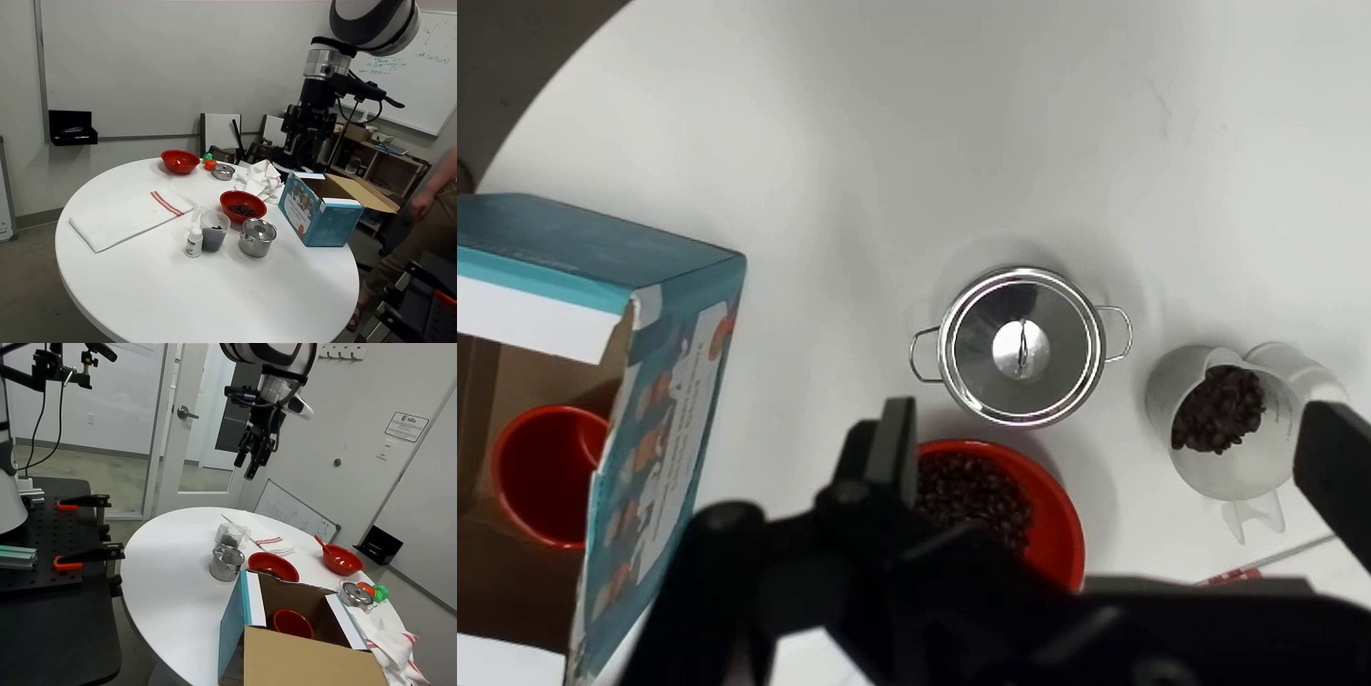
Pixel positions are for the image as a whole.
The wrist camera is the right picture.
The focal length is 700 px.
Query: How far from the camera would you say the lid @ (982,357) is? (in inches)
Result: 16.7
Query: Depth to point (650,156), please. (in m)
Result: 0.466
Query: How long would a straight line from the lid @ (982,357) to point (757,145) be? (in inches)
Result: 7.8
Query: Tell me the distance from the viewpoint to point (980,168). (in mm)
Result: 453
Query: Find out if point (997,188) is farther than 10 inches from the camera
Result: yes
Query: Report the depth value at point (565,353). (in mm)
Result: 334
